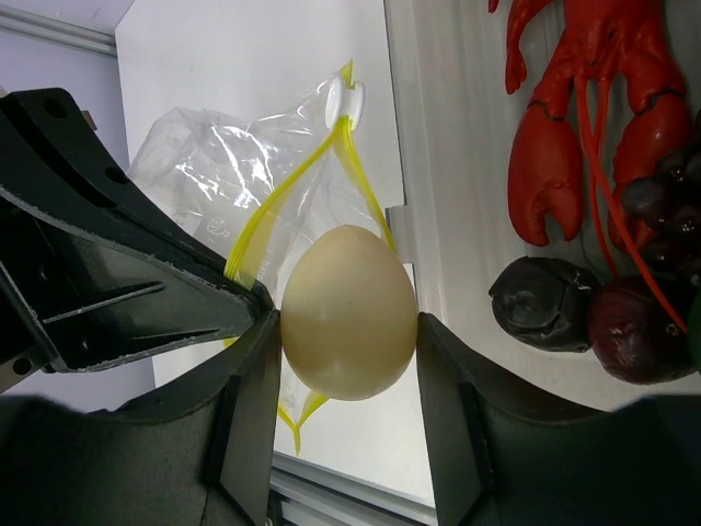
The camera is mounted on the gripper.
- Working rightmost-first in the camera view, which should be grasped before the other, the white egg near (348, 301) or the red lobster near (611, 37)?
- the red lobster
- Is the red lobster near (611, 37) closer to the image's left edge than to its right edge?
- no
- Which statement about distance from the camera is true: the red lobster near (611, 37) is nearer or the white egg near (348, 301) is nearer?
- the white egg is nearer
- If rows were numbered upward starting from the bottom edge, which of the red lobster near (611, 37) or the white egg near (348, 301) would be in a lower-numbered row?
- the white egg
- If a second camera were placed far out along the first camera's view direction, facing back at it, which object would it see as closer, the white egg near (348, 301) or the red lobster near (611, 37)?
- the red lobster
